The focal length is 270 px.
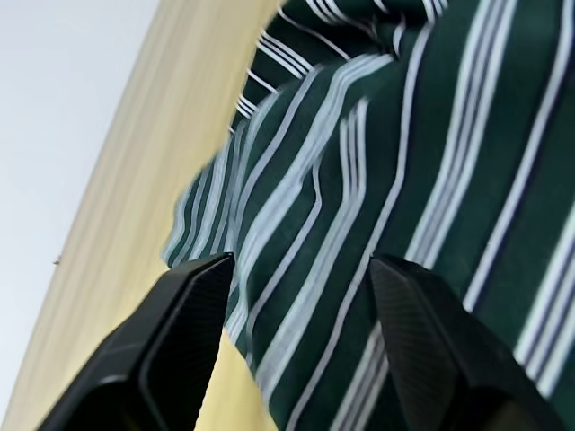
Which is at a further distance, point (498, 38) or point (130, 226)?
point (130, 226)

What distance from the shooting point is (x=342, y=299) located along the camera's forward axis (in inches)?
4.05

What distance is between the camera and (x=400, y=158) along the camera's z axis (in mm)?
103

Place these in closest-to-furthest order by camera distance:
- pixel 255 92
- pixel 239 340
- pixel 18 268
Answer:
pixel 239 340, pixel 255 92, pixel 18 268

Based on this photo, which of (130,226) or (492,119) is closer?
(492,119)

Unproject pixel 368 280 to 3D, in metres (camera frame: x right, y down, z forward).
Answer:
(0.028, 0.017, 0.099)

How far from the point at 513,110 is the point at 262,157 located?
0.374 ft

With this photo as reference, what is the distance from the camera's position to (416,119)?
0.331 feet

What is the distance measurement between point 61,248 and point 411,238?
2.353 feet

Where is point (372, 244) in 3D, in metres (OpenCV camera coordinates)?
(0.030, 0.004, 0.101)

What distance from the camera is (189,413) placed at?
6.4cm

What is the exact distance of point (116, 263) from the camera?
315 millimetres

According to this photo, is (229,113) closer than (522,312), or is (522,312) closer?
(522,312)

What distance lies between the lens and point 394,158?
105mm

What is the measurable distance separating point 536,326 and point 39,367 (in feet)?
2.013

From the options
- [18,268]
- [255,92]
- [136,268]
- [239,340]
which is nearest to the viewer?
[239,340]

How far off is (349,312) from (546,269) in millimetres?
58

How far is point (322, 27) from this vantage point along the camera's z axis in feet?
0.504

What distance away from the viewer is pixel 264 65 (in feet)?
0.618

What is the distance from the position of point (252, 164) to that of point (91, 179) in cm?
58.5

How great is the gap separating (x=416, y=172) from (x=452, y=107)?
25 mm

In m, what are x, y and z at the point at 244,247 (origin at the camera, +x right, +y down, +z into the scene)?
(-0.025, 0.007, 0.145)

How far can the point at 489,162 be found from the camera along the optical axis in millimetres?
84
